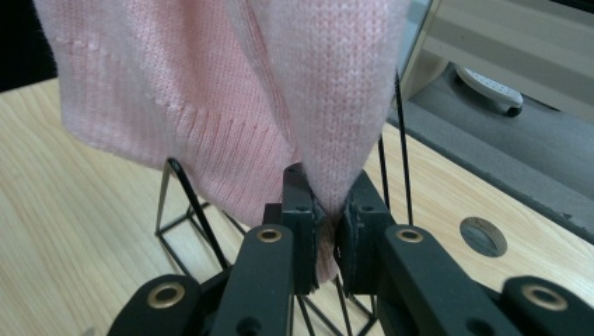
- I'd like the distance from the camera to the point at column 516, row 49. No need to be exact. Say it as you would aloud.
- One hundred six centimetres.
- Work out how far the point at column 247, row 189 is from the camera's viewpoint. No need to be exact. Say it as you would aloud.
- Fourteen centimetres.
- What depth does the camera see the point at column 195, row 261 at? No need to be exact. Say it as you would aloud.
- Twenty-seven centimetres.
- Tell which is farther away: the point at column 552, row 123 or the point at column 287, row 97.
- The point at column 552, row 123.
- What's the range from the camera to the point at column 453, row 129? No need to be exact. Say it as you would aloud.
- One hundred forty-four centimetres.
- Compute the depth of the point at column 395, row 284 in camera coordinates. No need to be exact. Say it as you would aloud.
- Six centimetres.
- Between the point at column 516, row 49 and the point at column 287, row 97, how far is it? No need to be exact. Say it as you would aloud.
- One hundred thirty centimetres.
